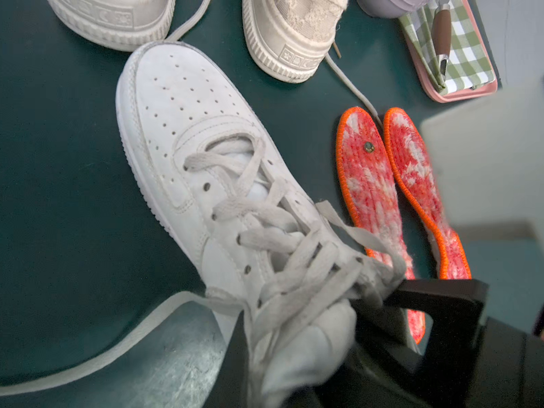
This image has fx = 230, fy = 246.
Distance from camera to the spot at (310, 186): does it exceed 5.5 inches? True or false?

True

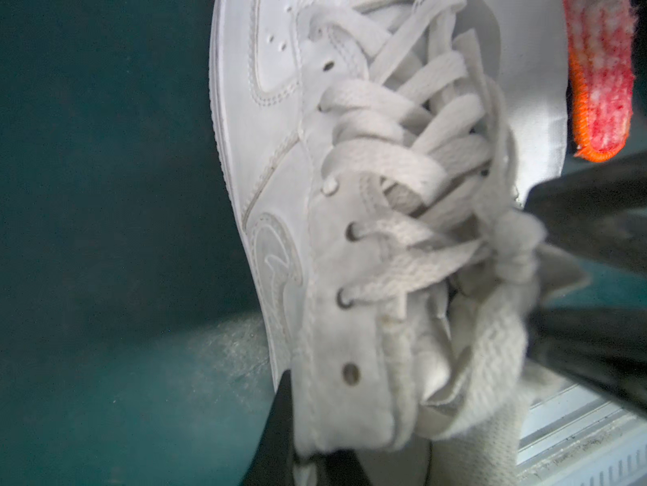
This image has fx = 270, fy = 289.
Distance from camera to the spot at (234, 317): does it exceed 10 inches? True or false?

False

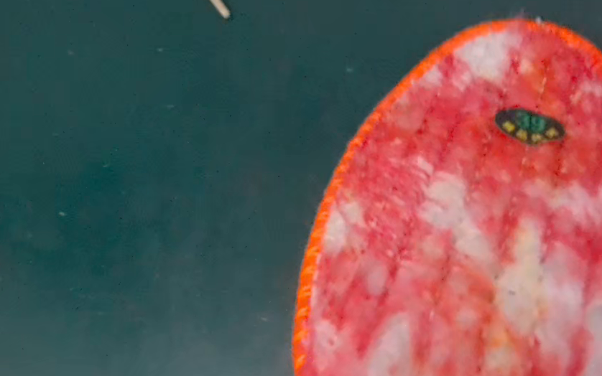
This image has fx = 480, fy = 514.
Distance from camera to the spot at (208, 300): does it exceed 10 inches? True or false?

False

